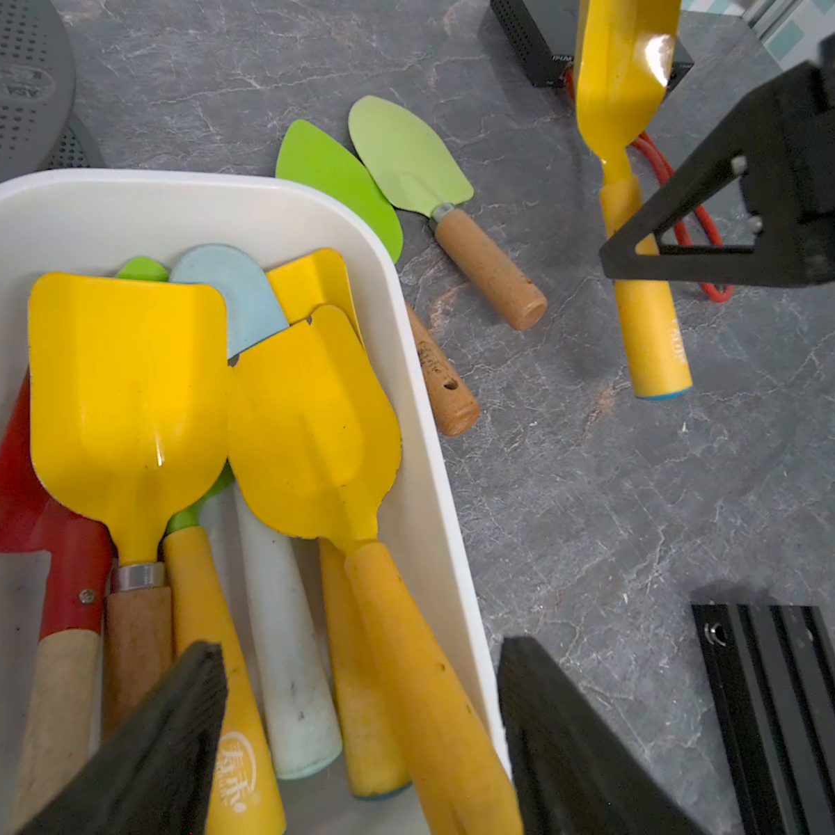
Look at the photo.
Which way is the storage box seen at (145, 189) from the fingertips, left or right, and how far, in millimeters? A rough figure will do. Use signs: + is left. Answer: +79
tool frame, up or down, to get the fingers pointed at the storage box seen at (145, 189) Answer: up
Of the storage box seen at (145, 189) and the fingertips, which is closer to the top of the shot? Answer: the storage box seen at (145, 189)
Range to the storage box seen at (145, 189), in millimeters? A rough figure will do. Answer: 176
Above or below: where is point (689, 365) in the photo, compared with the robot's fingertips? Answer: above
